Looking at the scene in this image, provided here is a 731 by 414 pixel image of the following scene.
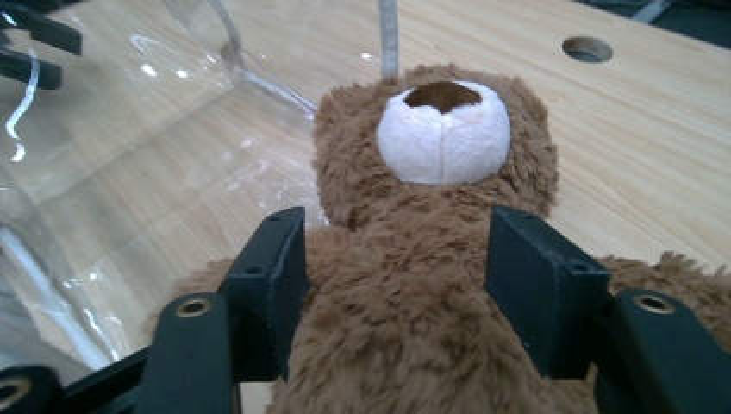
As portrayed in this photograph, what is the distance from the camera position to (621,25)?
412 mm

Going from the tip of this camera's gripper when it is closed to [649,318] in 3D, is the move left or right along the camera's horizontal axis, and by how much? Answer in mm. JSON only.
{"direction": "right", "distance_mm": 38}

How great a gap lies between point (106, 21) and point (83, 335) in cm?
42.7

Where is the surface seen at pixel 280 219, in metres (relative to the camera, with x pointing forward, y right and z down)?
(0.096, -0.022, 0.003)

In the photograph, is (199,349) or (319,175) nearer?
(199,349)

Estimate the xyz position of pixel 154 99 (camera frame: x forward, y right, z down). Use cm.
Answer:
(37.5, -21.2, -10.8)

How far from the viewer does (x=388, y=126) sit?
0.174m

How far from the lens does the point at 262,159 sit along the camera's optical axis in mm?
317

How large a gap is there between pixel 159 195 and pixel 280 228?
254mm

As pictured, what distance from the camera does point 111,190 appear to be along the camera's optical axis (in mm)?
306

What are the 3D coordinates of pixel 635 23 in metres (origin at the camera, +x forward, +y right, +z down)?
(0.412, 0.299, -0.203)

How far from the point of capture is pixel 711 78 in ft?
1.156

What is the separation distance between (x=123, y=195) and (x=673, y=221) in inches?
16.42

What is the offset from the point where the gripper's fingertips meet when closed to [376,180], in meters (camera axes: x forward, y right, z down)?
(0.067, -0.003, -0.019)

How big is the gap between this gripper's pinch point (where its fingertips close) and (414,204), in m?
0.056

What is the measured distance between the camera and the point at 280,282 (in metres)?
0.075

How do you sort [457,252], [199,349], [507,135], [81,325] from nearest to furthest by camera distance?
[199,349]
[457,252]
[507,135]
[81,325]

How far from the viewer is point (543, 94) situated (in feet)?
1.152

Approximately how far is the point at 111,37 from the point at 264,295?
52.9cm

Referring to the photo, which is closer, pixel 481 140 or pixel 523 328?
pixel 523 328

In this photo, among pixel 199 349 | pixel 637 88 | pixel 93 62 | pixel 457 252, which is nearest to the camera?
pixel 199 349

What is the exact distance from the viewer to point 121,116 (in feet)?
1.186

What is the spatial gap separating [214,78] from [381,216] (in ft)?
1.009

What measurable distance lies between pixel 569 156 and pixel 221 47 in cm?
37.9

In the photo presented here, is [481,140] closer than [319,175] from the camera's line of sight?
Yes

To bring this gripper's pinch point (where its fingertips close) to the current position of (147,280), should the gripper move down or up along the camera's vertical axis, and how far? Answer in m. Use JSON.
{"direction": "down", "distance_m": 0.044}

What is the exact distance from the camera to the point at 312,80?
1.248 ft
